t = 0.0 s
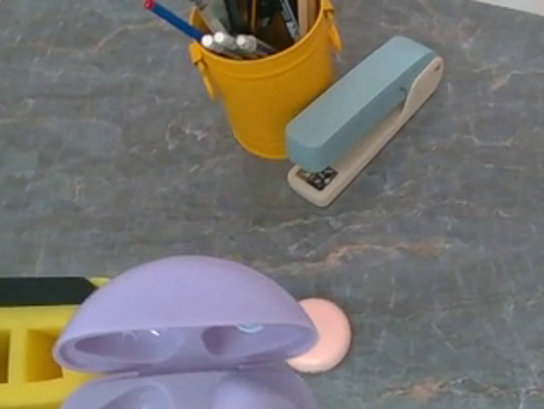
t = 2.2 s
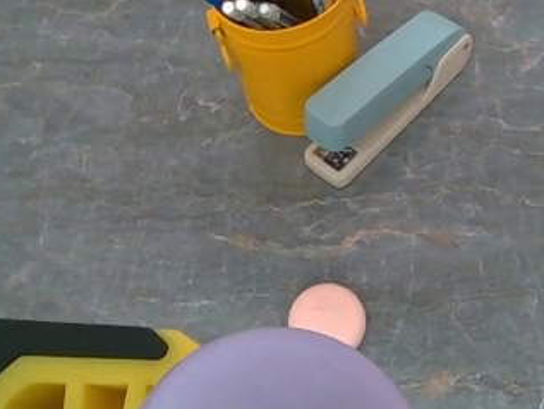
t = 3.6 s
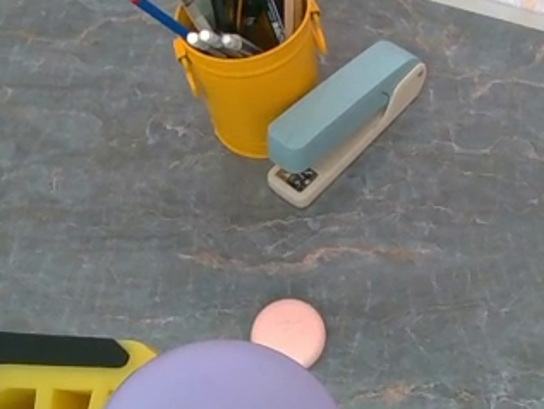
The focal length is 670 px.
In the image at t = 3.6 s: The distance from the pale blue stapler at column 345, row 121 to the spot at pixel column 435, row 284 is 13.3 cm.
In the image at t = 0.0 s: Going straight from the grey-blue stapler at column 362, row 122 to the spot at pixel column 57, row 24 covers 35.9 cm.
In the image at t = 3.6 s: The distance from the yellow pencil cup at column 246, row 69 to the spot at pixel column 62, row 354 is 33.3 cm.
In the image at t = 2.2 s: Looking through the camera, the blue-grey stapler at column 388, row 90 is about 45.2 cm away.
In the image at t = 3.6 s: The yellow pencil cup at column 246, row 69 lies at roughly 44.9 cm from the camera.
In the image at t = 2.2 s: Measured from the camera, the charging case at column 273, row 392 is 10.3 cm away.
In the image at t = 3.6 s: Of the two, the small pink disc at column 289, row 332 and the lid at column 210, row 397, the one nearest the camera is the lid.
